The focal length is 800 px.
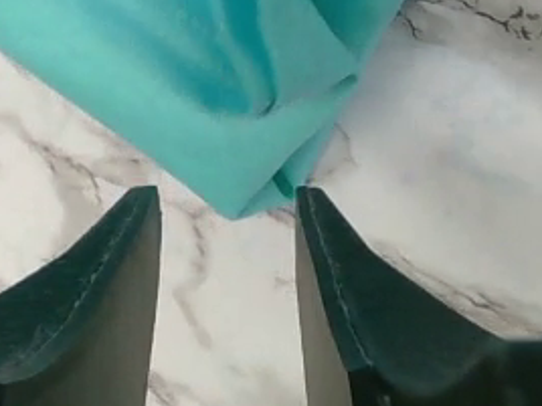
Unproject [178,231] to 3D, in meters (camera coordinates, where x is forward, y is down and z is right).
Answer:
(0.265, 0.009, -0.030)

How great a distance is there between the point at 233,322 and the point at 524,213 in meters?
0.112

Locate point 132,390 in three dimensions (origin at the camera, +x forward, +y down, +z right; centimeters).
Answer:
(11.7, 2.6, -2.0)

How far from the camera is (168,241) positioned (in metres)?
0.270

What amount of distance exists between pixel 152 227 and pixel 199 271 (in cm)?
13.7

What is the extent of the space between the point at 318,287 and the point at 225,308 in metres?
0.176

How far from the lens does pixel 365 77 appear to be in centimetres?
20.3

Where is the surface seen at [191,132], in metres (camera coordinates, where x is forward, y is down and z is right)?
(0.202, -0.018, -0.020)

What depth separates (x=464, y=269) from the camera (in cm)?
21.9

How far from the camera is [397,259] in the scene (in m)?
0.228

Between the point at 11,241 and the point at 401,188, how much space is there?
17.0cm

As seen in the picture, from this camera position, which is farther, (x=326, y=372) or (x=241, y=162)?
(x=241, y=162)

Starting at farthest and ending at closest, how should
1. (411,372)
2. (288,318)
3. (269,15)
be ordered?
(288,318) → (269,15) → (411,372)

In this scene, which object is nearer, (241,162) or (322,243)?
(322,243)

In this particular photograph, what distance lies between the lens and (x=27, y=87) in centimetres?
26.6

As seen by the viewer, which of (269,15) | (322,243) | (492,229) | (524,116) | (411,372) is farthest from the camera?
(492,229)

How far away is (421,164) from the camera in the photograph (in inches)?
8.19

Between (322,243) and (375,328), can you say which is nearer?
(375,328)

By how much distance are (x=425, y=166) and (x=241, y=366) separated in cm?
11.2

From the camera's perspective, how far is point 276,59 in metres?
0.154

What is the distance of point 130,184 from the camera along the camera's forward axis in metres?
0.265

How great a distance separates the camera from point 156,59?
0.605 feet
